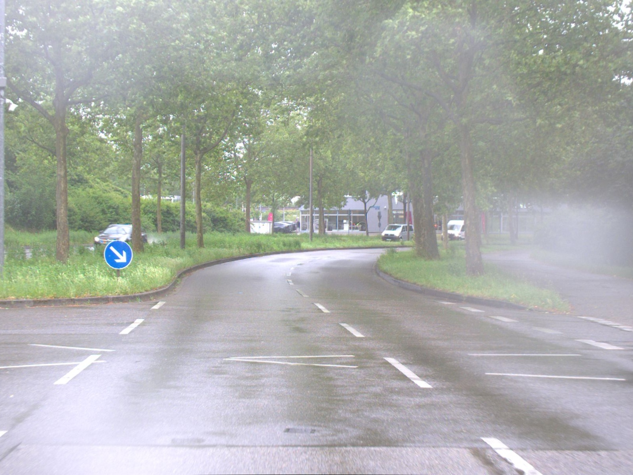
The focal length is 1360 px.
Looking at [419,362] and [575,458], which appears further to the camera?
[419,362]

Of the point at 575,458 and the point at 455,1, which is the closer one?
the point at 575,458

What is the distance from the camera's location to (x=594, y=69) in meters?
34.1

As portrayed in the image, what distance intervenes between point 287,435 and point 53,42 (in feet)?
102

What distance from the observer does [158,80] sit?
39.4 meters

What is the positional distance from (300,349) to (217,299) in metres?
11.4

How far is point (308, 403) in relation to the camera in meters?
11.4

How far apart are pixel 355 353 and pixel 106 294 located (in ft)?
35.6

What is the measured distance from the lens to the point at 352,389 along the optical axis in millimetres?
12474

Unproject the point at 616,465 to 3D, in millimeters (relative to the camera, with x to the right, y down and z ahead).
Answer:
(1941, 1465, 8804)

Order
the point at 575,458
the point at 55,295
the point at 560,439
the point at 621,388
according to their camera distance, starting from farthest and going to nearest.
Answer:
the point at 55,295 > the point at 621,388 > the point at 560,439 > the point at 575,458

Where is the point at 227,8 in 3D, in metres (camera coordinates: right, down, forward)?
(-2.49, -6.35, 37.86)

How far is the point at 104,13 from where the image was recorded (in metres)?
32.9

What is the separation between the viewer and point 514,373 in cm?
1437

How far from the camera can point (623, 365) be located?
1512cm

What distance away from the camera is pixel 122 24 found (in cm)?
3639

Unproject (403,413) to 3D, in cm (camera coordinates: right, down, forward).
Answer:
(70, 141, 1095)

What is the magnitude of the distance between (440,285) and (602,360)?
17.7 metres

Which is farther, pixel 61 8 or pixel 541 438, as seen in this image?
pixel 61 8

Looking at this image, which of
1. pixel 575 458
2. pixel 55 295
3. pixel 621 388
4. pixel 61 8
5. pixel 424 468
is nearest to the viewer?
pixel 424 468

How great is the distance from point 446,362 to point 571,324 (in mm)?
7371

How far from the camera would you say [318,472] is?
8.43m

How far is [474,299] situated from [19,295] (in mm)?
10630
